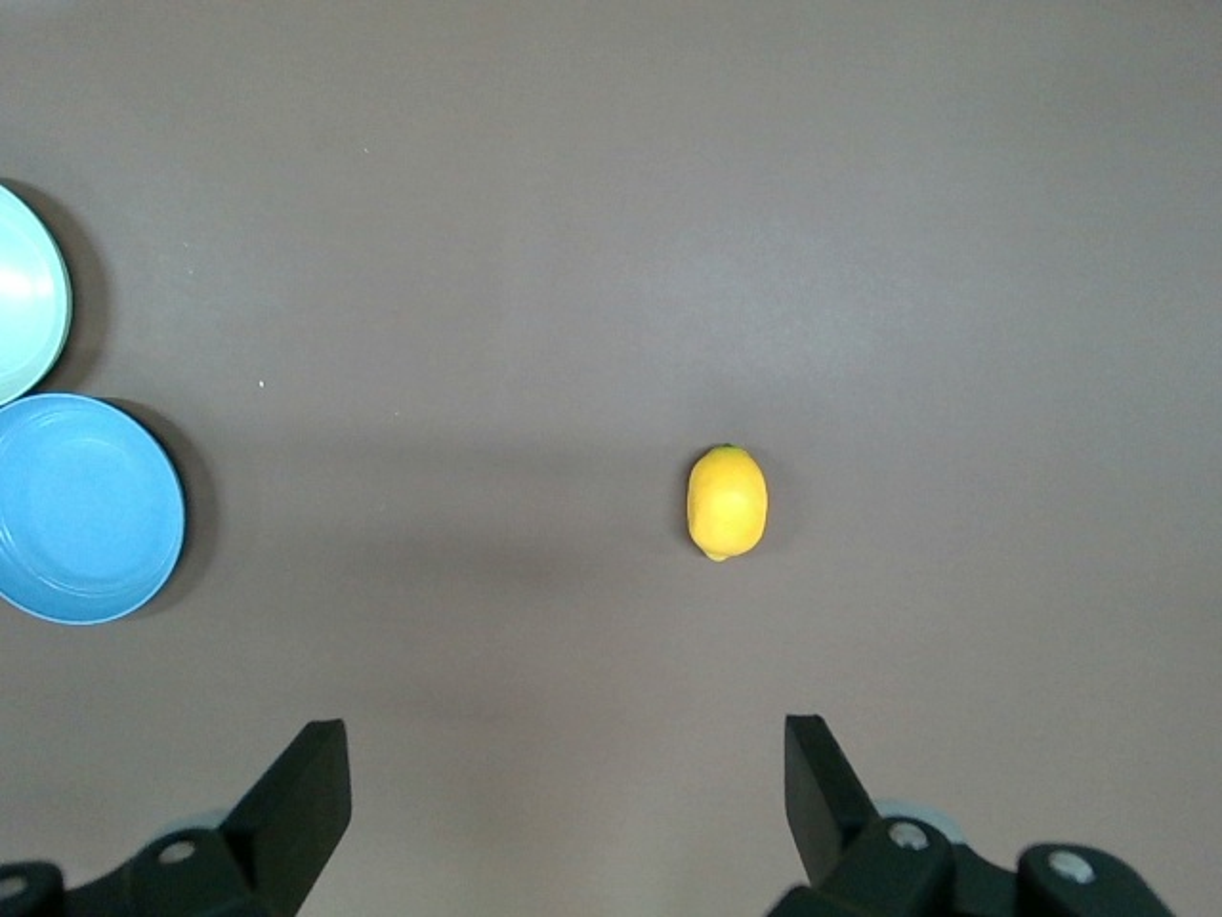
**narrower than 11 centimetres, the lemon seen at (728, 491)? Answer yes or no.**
yes

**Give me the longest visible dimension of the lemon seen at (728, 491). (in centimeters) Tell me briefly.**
Probably 8.7 centimetres.

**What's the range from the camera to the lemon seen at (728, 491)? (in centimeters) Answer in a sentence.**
That's 55.6 centimetres.

